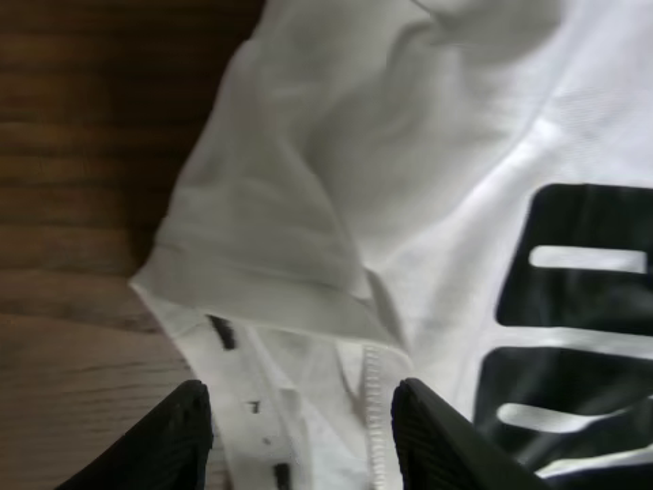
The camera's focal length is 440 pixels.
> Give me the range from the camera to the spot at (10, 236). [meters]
0.120 meters.
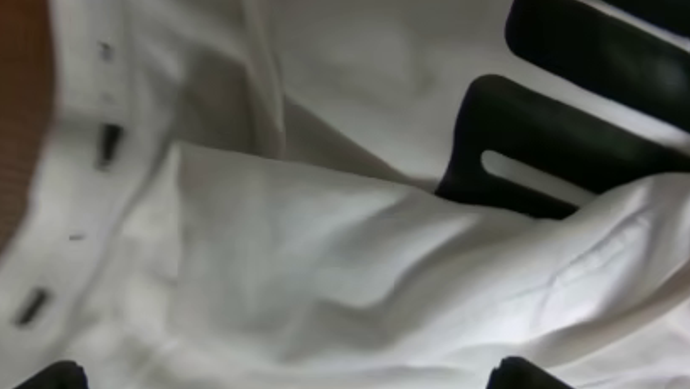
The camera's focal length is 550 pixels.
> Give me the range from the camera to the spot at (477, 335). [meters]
0.163 meters.
